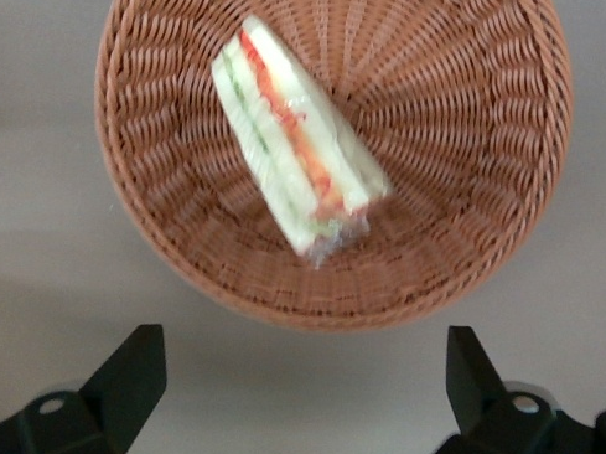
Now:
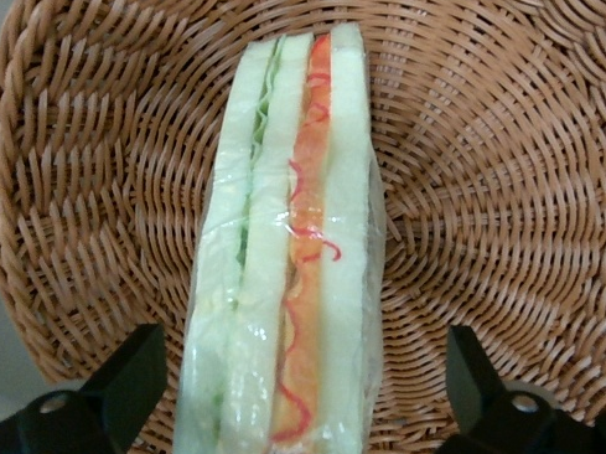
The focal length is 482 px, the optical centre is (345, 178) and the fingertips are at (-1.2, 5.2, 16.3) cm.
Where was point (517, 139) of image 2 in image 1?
[410, 26]
